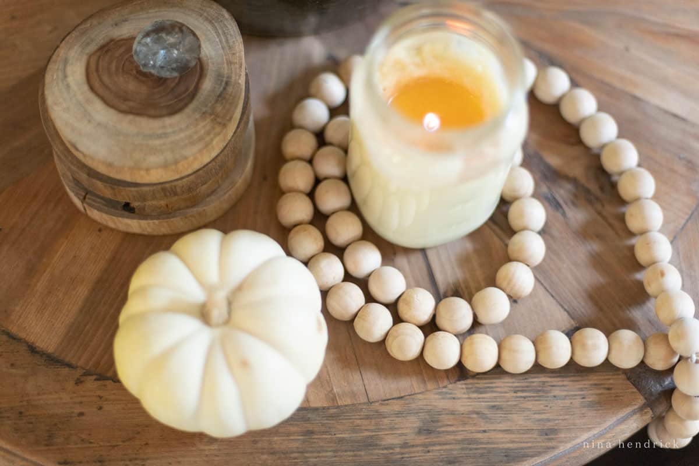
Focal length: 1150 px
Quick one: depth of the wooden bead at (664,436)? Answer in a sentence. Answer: The wooden bead at (664,436) sits 0.597 m from the camera.
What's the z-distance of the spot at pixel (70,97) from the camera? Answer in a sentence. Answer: The distance between the lens and the spot at pixel (70,97) is 0.540 m.
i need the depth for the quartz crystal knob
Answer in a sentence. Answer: The quartz crystal knob lies at roughly 0.540 m from the camera.
